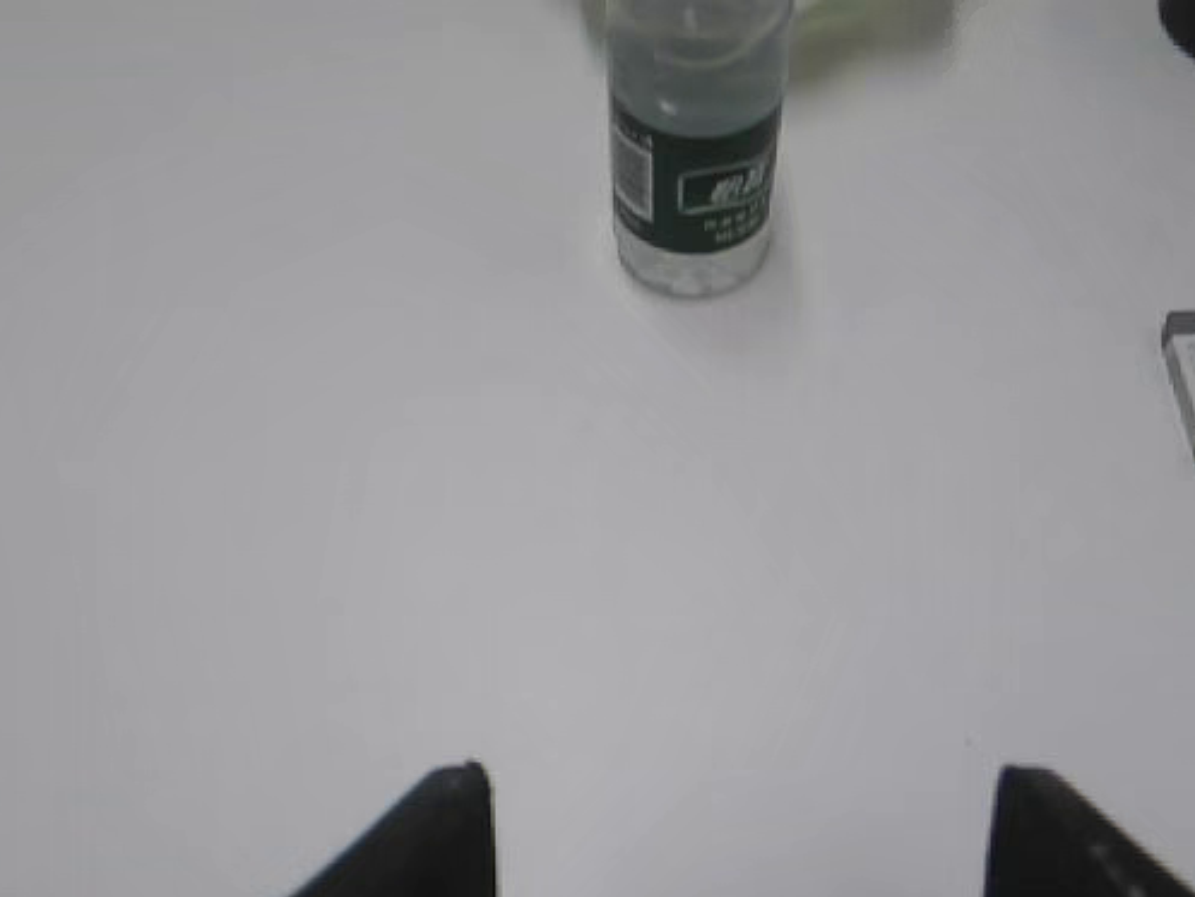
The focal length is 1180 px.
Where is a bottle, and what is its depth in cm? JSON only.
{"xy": [698, 66], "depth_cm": 36.2}
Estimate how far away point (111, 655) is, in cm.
36.6
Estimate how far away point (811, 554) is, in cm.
39.3
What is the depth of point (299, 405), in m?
0.415
